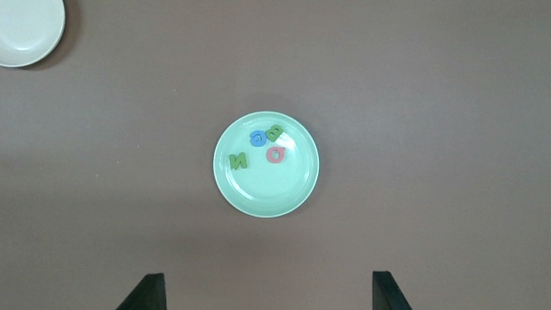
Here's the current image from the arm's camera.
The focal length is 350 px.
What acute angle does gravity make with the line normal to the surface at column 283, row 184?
2 deg
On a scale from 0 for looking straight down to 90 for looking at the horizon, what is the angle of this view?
4 deg
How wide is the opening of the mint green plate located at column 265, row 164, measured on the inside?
18.4 centimeters
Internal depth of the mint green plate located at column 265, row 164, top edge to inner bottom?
1.7 centimeters
